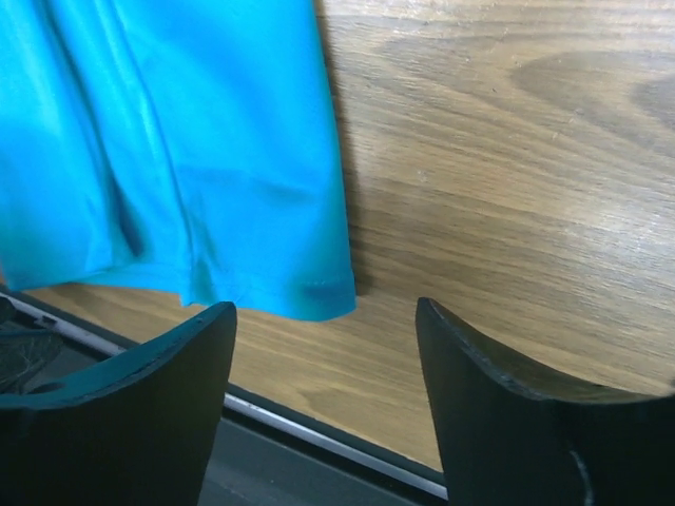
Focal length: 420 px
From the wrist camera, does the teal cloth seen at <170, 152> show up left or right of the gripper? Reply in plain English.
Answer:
Horizontally, the teal cloth seen at <170, 152> is offset from the gripper to the left.
